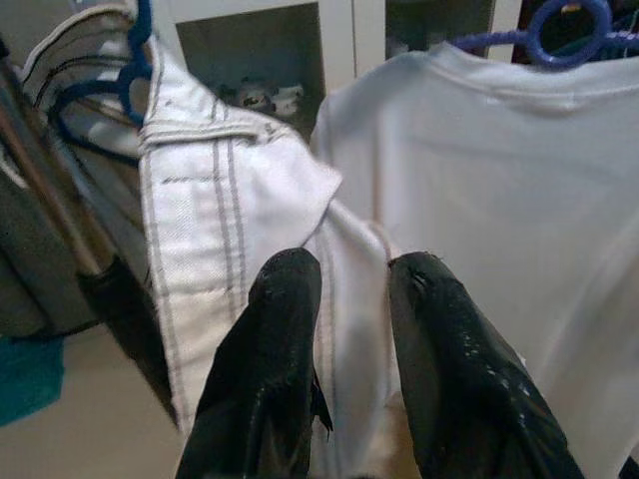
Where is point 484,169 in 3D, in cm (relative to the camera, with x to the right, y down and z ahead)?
(13.1, -5.6, 32.9)

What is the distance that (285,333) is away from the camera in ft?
0.225

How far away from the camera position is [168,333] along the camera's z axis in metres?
0.106

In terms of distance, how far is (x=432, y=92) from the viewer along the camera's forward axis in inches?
12.91

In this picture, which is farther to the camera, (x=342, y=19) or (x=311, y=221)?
(x=342, y=19)

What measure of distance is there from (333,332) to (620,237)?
25.9 centimetres

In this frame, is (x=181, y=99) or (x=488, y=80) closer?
(x=181, y=99)

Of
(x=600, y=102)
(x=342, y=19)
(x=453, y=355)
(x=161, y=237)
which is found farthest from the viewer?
(x=342, y=19)

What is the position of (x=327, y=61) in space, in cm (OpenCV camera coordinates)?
(1.0, -32.5, 74.6)

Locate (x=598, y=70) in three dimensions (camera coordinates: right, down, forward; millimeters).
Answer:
(185, -113, 271)

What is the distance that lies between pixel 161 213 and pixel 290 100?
764mm

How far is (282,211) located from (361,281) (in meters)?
0.035

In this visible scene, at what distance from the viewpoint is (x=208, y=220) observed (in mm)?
128

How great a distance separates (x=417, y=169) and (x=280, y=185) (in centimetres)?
24.1

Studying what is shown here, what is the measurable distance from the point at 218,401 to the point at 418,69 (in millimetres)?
319

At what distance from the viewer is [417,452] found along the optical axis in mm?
71

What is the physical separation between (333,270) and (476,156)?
24.4 cm

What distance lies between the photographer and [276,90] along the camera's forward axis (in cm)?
85.9

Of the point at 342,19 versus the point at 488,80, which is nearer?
the point at 488,80

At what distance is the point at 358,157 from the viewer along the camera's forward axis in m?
0.369

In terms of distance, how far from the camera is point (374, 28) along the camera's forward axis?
737 mm

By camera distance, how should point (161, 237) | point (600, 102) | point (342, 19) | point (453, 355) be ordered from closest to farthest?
point (453, 355) < point (161, 237) < point (600, 102) < point (342, 19)

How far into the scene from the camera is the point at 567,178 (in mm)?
298
